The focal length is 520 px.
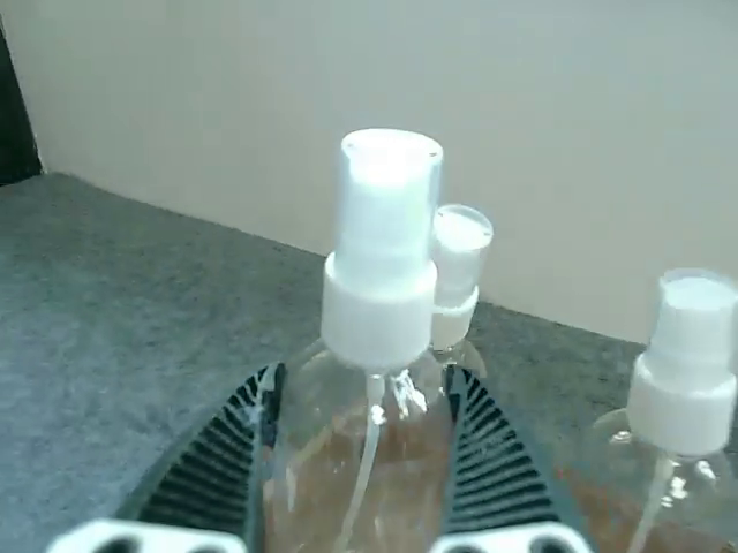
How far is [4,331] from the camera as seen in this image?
0.33 meters

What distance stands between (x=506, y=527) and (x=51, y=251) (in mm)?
455

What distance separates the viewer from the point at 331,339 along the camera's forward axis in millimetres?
109

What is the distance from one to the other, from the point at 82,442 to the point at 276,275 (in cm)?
17.9

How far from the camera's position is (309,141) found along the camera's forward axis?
1.302 feet

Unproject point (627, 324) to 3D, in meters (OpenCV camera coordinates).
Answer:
(0.157, 0.030, 0.333)

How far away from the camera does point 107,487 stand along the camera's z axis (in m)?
0.23

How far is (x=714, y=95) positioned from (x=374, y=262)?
0.826 feet

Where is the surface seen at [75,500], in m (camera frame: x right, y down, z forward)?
(-0.134, 0.098, 0.228)

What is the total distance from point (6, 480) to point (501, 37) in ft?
1.11

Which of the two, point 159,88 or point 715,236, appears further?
point 159,88

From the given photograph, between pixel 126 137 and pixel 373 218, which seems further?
pixel 126 137

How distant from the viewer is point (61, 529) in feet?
0.71

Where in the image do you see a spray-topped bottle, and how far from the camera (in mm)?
[377, 294], 99 mm

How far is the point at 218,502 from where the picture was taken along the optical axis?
0.08 meters

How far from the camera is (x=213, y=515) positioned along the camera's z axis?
0.266ft

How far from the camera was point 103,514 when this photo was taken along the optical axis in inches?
8.74

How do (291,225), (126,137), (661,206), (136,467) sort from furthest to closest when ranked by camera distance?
(126,137)
(291,225)
(661,206)
(136,467)
